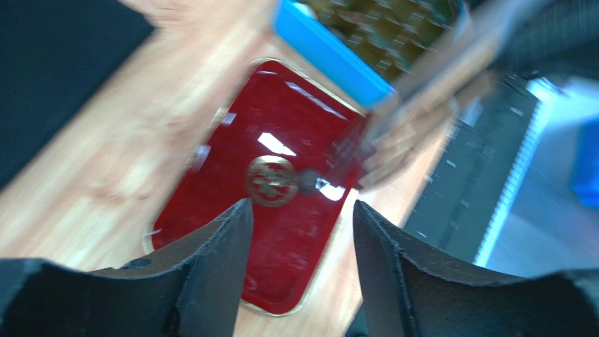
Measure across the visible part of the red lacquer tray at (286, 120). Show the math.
True size ~ 16.7 cm
Edge pixels: (201, 146), (335, 223)
Apparent size = sqrt((335 - 201)**2 + (223 - 146)**2) = 155 px
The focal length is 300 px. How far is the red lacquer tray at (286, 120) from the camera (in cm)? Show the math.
Depth = focal length * true size / apparent size = 300 * 16.7 / 155 = 32.3 cm
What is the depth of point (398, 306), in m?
0.079
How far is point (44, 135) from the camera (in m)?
0.267
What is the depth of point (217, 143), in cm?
31.9
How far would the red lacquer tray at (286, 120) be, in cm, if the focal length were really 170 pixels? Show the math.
Depth = focal length * true size / apparent size = 170 * 16.7 / 155 = 18.3 cm
